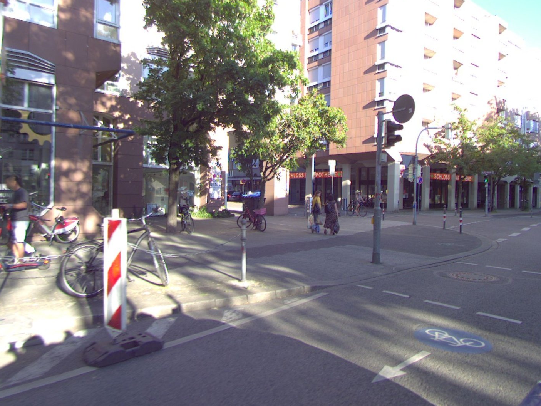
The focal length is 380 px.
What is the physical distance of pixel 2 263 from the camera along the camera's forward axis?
6.53m

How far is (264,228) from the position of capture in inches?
625

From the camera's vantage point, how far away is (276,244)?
11.4 meters

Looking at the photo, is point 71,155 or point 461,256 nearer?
point 461,256

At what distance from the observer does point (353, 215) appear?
2422 centimetres

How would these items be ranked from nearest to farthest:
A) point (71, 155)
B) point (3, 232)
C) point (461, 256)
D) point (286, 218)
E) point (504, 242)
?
point (3, 232)
point (461, 256)
point (71, 155)
point (504, 242)
point (286, 218)

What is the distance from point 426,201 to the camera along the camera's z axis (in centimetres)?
3642

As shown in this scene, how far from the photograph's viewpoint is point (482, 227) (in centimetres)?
1870

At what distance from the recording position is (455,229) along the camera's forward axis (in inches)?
672

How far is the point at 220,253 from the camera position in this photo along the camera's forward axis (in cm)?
931

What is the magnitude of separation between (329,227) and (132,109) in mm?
11121

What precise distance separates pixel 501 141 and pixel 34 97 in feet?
130

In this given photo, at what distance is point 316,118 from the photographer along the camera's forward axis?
13957mm

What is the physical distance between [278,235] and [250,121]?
5024 mm

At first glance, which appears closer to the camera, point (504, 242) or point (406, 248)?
point (406, 248)

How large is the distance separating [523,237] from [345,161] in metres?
23.2

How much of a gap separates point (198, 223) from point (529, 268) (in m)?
12.1

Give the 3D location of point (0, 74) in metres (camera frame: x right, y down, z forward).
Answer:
(-2.80, -1.28, 3.75)

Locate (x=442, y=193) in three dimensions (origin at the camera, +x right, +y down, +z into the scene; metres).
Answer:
(18.94, -1.09, 43.87)

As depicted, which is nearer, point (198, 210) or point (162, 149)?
point (162, 149)

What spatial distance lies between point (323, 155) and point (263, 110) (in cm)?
2698

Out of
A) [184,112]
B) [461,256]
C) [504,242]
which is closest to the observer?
[461,256]

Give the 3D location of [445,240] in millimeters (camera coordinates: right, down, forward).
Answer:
(5722, 1168, 13063)
